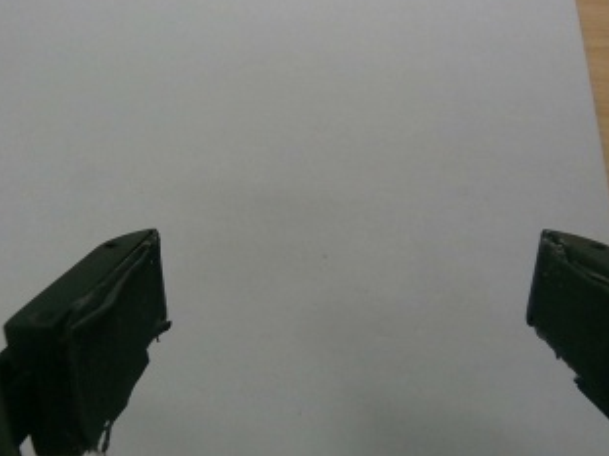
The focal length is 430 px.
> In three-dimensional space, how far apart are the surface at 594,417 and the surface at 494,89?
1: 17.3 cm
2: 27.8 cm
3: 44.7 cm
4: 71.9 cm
1
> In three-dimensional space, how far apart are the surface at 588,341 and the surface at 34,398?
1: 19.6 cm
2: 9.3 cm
2
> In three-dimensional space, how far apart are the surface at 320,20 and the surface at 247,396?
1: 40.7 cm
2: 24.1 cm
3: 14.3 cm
2
